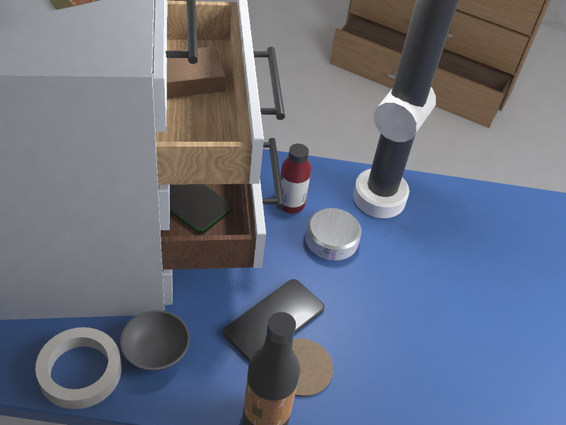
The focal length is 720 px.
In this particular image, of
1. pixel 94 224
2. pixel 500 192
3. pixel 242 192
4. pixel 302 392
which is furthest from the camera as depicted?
pixel 500 192

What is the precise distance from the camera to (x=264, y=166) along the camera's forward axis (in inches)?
48.67

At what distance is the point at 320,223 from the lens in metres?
1.117

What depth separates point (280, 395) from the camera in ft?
2.686

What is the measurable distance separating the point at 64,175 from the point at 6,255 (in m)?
0.166

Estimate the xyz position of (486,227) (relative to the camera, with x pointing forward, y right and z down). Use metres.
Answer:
(1.192, 0.338, 0.025)

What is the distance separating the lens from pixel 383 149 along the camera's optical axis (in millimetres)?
1100

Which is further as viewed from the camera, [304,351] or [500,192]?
[500,192]

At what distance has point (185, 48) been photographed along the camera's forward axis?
3.313 feet

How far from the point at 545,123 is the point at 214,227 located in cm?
200.2

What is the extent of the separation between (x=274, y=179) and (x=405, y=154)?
215mm

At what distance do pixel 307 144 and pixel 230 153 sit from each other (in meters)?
1.676

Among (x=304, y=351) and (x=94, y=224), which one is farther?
(x=304, y=351)

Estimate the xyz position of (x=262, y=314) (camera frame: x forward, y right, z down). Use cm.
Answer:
(102.9, -3.0, 14.6)

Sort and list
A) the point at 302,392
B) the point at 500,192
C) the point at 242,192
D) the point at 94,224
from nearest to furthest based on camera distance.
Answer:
1. the point at 94,224
2. the point at 302,392
3. the point at 242,192
4. the point at 500,192

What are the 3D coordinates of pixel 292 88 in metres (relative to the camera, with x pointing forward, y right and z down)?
(2.666, 0.035, -0.461)

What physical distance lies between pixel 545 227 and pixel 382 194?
0.287 metres

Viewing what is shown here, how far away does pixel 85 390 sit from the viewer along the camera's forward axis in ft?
2.983

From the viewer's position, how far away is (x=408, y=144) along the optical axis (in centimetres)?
108.5

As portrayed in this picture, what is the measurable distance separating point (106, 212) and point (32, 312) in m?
0.237

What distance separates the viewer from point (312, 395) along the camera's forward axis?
96.1 centimetres

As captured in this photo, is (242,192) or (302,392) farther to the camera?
(242,192)

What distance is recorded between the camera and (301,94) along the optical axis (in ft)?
8.684
